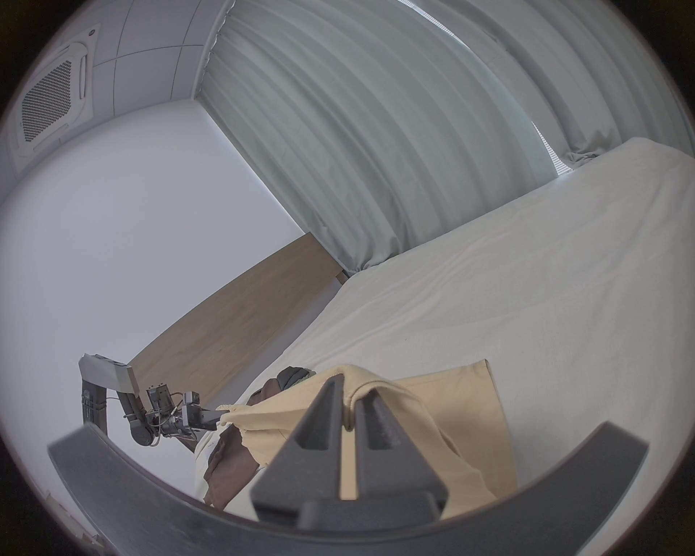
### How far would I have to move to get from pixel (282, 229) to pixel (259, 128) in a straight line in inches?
31.3 inches

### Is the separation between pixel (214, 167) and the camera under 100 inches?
Yes

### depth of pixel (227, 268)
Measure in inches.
39.9 inches

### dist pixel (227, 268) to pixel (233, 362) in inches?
21.3 inches

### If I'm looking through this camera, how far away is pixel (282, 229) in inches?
52.9 inches

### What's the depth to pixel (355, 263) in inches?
54.0 inches

